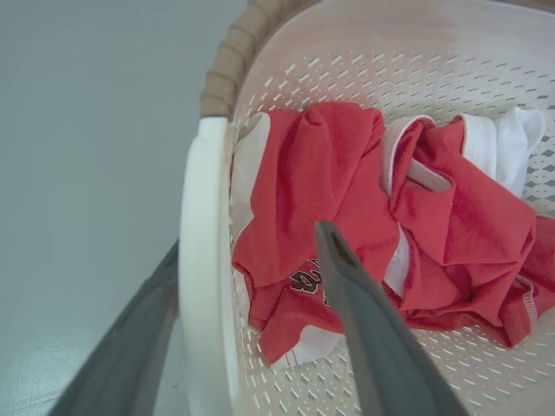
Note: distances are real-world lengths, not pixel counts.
d(point (103,98), point (445,133))	268 millimeters
d(point (202,13), point (55,166))	185 millimeters
d(point (213,133), point (102,248))	202 millimeters
point (102,248) vs point (213,133) nearer	Point (213,133)
point (124,40) depth value	238 millimeters
more distant: point (445,133) or point (103,98)	Point (103,98)
distance from camera to point (55,166)	218 millimeters
